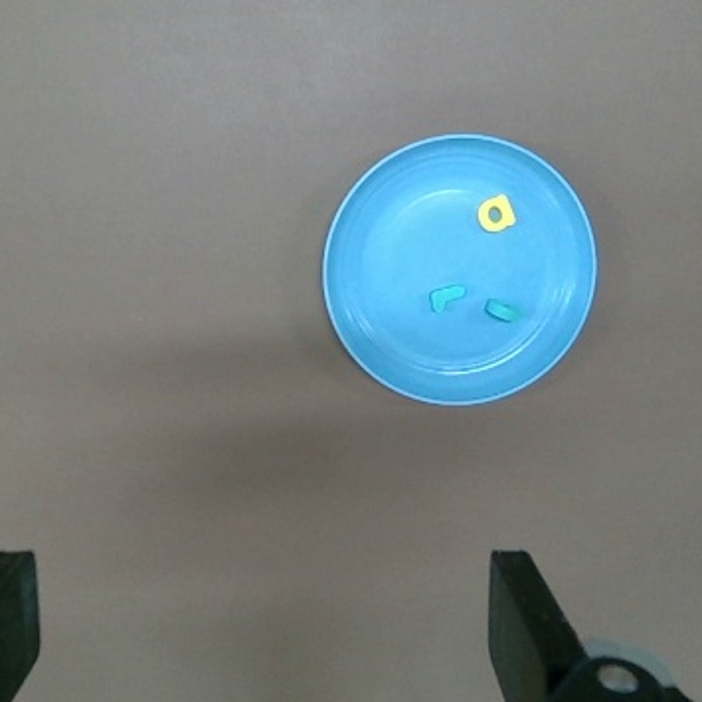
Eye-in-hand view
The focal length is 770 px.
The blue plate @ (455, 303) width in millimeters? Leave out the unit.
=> 198
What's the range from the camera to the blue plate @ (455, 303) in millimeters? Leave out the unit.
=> 572
